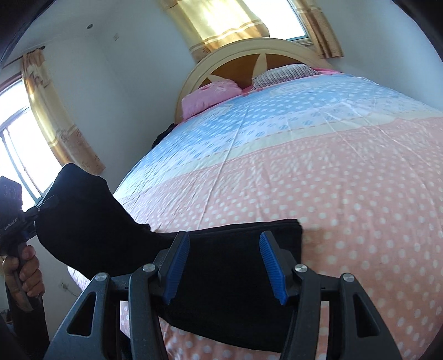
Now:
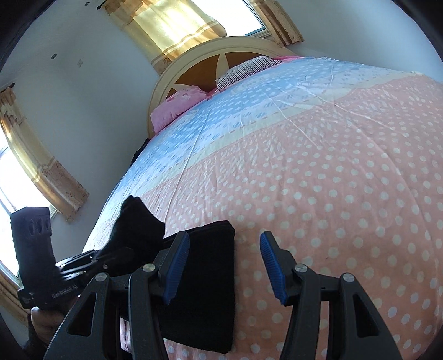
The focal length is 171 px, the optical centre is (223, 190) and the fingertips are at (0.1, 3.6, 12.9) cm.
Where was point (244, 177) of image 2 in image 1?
[301, 180]
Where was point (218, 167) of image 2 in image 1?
[268, 165]
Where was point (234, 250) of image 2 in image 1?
[301, 250]
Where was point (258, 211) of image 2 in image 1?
[321, 215]
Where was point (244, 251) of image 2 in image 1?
[309, 251]
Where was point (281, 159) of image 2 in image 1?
[338, 170]
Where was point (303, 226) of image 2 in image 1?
[363, 234]
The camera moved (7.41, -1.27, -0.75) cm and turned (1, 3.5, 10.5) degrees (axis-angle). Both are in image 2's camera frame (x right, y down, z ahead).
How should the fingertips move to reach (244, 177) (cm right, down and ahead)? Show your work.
In image 1: (301, 180)
Lens distortion: too large to triangulate
Estimated depth ~ 27.2 cm
Right of the camera = (x - centre x) * depth / focal length = (244 - 223) * 27.2 / 171 = 3.3 cm
Down from the camera = (y - centre y) * depth / focal length = (177 - 190) * 27.2 / 171 = -2.1 cm
Offset = (right, down, depth) - fingertips = (3.3, -2.1, 27.2) - (0.1, 3.6, 12.9) = (3.2, -5.7, 14.3) cm
Between the fingers? no
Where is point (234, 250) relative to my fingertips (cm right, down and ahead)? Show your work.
In image 1: (301, 250)
Lens distortion: too large to triangulate
Estimated depth ~ 17.3 cm
Right of the camera ~ 1.2 cm
Down from the camera ~ 6.4 cm
Offset = (right, down, depth) - fingertips = (1.2, 6.4, 17.3) - (0.1, 3.6, 12.9) = (1.1, 2.8, 4.4) cm
Between the fingers? no
